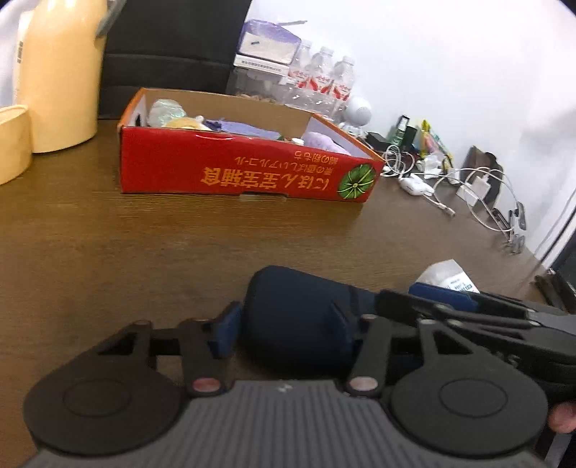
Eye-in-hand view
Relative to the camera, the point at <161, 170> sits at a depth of 233 millimetres.
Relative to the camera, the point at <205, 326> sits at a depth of 97 millimetres.
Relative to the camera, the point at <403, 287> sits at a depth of 256 millimetres.
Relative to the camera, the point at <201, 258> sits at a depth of 205 millimetres.
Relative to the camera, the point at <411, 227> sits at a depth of 378 millimetres.
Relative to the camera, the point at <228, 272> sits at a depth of 203 millimetres.
